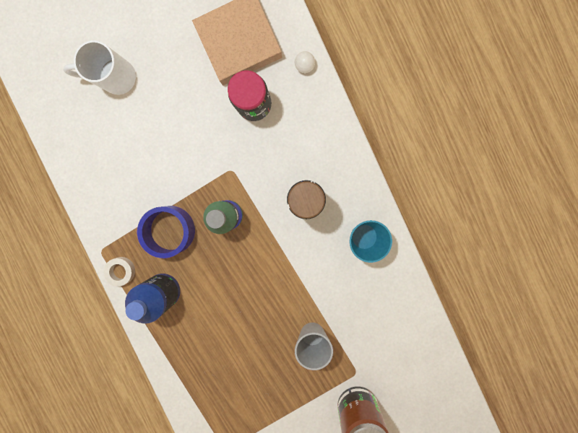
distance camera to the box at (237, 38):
29.9 inches
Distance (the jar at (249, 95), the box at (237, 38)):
5.7 inches
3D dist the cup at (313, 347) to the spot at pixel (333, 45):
43.2 inches
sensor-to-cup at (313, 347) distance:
31.9 inches
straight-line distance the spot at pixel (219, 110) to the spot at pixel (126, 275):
14.0 inches
